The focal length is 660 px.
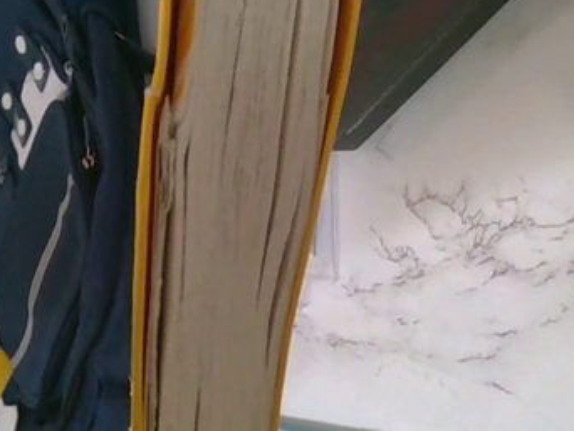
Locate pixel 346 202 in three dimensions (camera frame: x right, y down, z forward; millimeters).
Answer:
(27, -6, 322)

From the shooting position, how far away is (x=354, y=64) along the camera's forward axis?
0.28 m

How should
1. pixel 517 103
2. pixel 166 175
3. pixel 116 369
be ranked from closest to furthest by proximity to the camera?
pixel 166 175
pixel 517 103
pixel 116 369

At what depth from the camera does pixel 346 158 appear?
1.055 feet

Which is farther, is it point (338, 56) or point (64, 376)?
point (64, 376)

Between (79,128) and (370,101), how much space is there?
21.5 cm

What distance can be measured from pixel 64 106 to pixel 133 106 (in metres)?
0.05

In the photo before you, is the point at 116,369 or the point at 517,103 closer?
the point at 517,103

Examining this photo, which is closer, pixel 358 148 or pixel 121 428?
pixel 358 148

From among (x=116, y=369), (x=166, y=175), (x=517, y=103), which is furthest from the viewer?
(x=116, y=369)

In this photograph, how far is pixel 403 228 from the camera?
0.30 m

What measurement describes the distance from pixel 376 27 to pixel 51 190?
0.27m

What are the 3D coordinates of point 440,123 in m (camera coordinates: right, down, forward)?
(0.061, -0.037, 0.282)

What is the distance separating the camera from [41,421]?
501 millimetres

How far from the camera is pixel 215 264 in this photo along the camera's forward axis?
5.5 cm

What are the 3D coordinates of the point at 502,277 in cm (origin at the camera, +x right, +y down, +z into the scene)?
(8.0, 2.4, 26.2)

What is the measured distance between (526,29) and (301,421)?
213 millimetres

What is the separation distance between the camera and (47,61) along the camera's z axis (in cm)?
44.3

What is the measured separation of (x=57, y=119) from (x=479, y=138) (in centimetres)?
27.7

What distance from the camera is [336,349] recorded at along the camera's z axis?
0.33 meters

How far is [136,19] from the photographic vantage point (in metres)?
0.44

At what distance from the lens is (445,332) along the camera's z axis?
281mm

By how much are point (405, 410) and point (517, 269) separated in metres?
0.08
